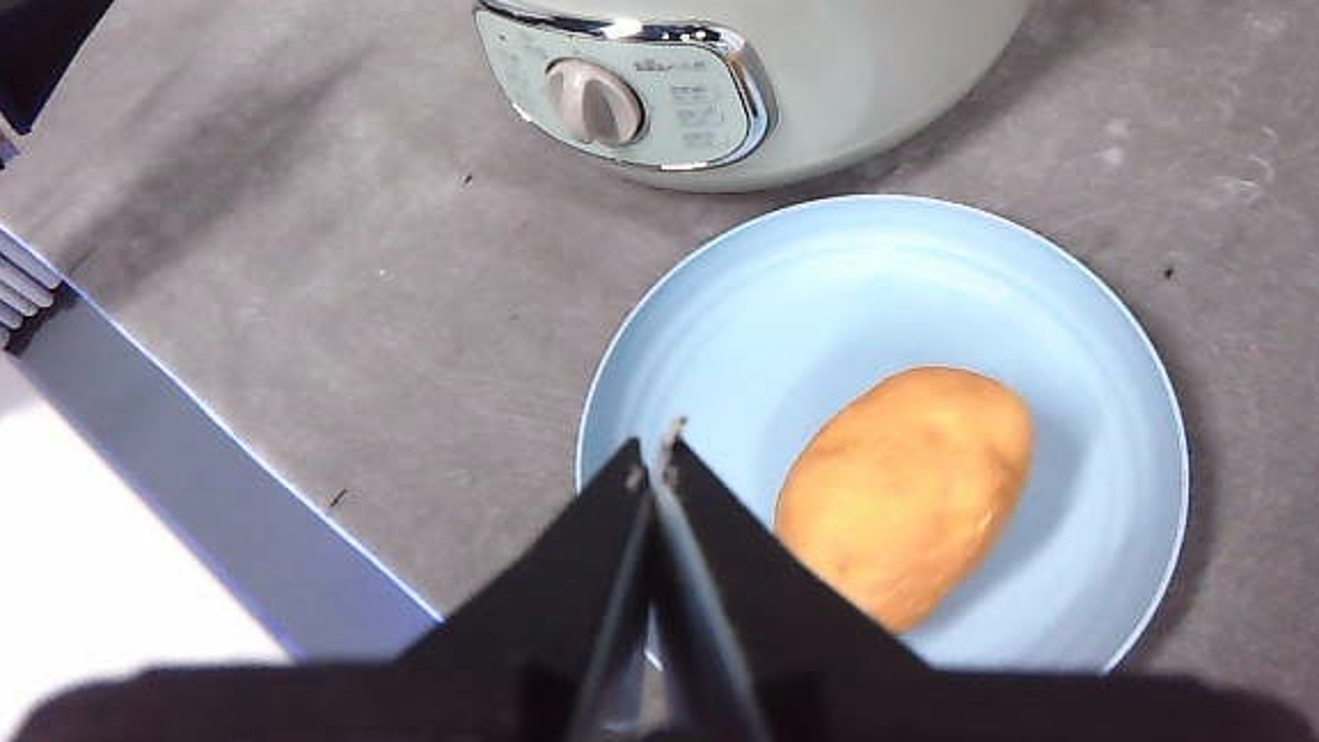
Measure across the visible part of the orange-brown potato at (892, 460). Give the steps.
Real size: about 5.8 cm
Edge pixels: (842, 410), (986, 554)
Size in the image = sqrt((986 - 842)^2 + (554 - 410)^2) = 204 px
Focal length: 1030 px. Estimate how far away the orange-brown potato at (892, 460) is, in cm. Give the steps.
Distance = focal length * real size / size in the image = 1030 * 5.8 / 204 = 29.3 cm
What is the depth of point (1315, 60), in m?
0.407
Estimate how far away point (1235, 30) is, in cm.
42.4
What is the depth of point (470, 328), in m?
0.443
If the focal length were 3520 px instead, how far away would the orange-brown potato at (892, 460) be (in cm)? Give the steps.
Distance = focal length * real size / size in the image = 3520 * 5.8 / 204 = 100.1 cm
